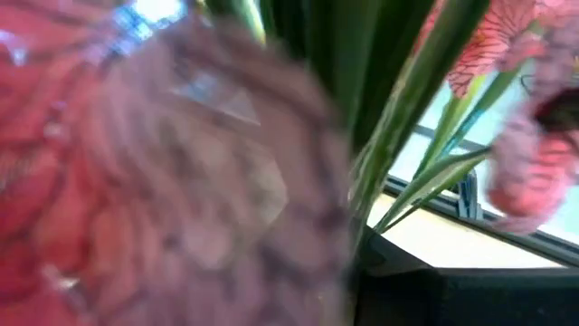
the surface at (452, 223) depth from viewpoint: 0.352 m
dist the surface at (452, 223) to the surface at (400, 242): 0.070 m
the surface at (497, 264) z-depth: 0.317 m
the surface at (468, 293) depth (from camera): 0.036 m
spatial distance the surface at (497, 264) to the surface at (383, 311): 0.352 m
Distance (the surface at (468, 293), the surface at (419, 226)): 0.352 m
the surface at (383, 311) camera distance: 0.050 m
